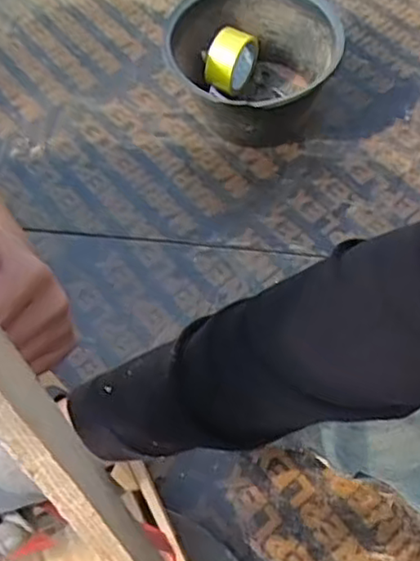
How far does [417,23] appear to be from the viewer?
1.12m

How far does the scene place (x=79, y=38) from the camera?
1199mm

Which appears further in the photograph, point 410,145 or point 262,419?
point 410,145

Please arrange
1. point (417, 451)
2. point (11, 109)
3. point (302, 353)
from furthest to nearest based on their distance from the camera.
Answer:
point (11, 109) → point (417, 451) → point (302, 353)

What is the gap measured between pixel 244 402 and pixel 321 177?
2.279 ft

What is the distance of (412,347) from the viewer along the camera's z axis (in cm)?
28.4

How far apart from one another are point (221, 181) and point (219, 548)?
1.679 ft

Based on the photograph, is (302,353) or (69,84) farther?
(69,84)

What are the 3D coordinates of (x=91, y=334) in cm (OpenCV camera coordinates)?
(-15.7, 7.0, 87.8)

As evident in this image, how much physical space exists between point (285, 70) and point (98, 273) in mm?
473

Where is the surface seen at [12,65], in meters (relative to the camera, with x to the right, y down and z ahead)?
(-0.352, -0.385, 1.174)

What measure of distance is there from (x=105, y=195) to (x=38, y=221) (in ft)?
0.34

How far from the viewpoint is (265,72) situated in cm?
109.0

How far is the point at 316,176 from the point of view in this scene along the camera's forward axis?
3.163 ft

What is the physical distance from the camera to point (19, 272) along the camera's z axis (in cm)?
33.6

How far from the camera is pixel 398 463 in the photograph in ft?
1.29

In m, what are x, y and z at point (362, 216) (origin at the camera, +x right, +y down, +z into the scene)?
(0.219, -0.092, 0.922)

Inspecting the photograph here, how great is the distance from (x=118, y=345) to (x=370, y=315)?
0.61 m

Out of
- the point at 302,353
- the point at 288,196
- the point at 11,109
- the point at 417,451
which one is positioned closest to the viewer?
the point at 302,353

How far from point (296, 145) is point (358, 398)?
740 mm

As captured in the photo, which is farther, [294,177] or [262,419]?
[294,177]

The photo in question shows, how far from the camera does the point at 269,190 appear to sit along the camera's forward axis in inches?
38.02

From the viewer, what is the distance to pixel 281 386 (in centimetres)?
30.9
